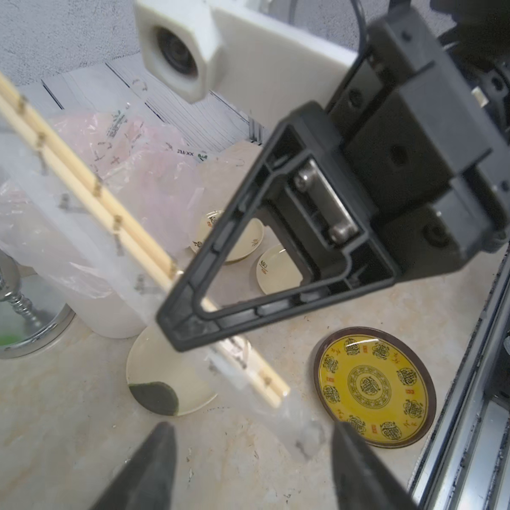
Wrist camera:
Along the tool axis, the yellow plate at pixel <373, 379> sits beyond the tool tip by 213 millimeters.
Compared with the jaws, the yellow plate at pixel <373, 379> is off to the right.
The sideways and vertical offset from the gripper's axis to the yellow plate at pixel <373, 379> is 169 millimeters to the right and 203 millimeters down.
